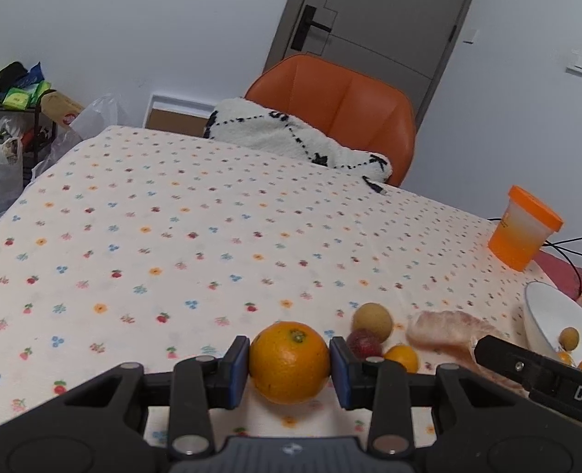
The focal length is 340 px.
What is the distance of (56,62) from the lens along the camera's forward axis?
47.40 inches

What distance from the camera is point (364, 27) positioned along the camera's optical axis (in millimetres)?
1381

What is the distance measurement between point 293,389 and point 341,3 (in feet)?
5.437

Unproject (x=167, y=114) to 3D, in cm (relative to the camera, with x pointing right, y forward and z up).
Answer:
(-54.9, 140.1, 55.6)

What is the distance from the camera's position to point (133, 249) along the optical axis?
8.46 inches

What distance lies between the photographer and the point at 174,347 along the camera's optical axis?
16.3cm

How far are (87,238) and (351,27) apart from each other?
158.9 cm

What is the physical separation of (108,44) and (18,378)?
1.647 metres

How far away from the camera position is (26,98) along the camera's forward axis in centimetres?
109.8

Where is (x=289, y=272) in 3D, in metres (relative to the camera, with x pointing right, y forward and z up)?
(-0.001, 0.251, -0.026)

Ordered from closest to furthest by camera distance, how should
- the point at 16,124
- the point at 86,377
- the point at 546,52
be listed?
the point at 86,377 < the point at 546,52 < the point at 16,124

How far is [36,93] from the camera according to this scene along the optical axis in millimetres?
1139

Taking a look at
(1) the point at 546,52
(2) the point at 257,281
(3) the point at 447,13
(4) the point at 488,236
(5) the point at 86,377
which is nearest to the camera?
(5) the point at 86,377

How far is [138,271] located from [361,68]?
1608mm

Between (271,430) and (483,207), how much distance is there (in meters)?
1.329

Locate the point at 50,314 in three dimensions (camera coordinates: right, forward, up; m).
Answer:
(-0.130, 0.148, -0.039)

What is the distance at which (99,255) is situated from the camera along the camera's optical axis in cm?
19.9

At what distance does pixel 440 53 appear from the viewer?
148.1 centimetres

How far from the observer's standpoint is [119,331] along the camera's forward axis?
0.158m

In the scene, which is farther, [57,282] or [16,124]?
[16,124]

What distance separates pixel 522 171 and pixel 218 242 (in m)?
1.205

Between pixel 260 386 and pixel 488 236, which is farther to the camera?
pixel 488 236

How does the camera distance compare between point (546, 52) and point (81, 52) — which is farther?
point (81, 52)
